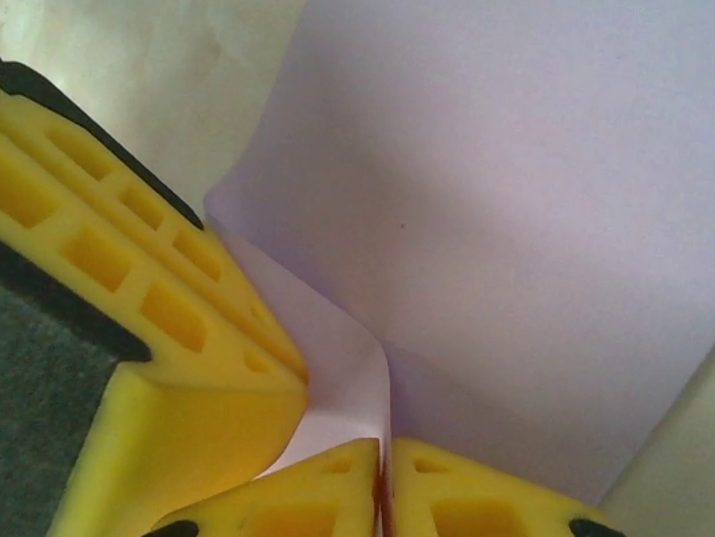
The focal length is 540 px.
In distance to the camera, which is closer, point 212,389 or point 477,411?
point 212,389

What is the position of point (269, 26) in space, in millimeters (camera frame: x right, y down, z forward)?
(-20, -56, 124)

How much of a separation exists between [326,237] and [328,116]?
0.026 m

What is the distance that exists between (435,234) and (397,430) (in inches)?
1.41

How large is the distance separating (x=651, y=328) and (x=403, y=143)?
0.176ft

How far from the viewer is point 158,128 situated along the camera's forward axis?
0.143 meters

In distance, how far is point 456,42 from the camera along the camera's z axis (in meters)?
0.097

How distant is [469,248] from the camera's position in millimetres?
92

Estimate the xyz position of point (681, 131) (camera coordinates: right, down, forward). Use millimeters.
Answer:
(47, -20, 75)

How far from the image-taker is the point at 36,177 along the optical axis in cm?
6.6

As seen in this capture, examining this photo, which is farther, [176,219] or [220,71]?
[220,71]

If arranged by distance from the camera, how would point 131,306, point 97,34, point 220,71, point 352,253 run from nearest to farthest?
point 131,306
point 352,253
point 220,71
point 97,34

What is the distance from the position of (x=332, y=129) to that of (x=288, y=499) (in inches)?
2.80

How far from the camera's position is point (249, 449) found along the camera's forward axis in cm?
7.9

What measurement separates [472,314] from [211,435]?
46 mm

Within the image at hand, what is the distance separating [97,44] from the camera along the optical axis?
0.164m

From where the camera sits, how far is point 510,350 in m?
0.086

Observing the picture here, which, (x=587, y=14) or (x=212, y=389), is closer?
(x=212, y=389)

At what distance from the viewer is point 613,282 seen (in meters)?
0.078

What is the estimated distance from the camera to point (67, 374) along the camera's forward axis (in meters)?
0.052

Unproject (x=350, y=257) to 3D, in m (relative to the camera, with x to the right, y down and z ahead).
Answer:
(-0.001, -0.002, 0.105)

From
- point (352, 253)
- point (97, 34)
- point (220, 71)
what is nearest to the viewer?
point (352, 253)

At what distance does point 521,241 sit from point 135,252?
0.191 feet
